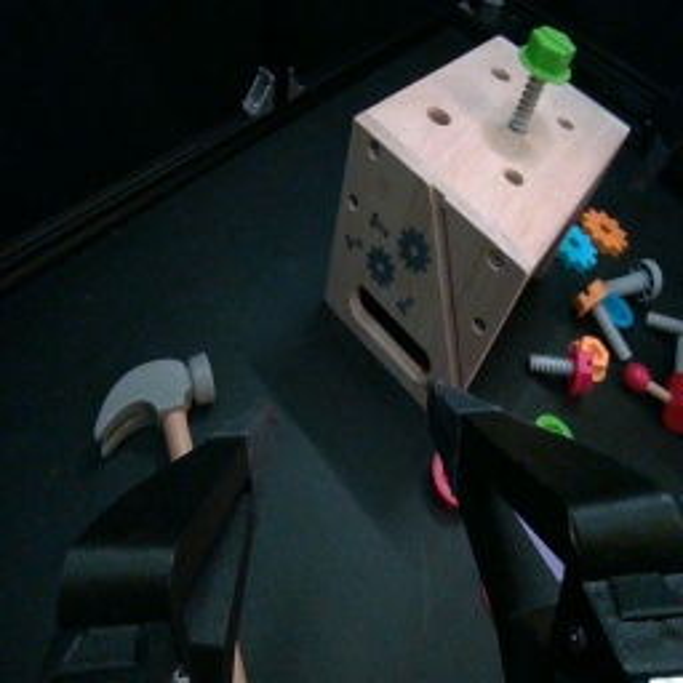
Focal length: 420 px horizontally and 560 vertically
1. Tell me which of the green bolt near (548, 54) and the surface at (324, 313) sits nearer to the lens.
The green bolt near (548, 54).
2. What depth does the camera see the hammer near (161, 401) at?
24.6 centimeters.
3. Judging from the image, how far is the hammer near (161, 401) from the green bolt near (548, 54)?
26.5 centimeters.
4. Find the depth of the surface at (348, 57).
50.2 centimeters.
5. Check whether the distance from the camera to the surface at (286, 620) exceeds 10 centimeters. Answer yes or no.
Yes.
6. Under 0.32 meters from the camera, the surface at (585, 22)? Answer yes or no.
No.
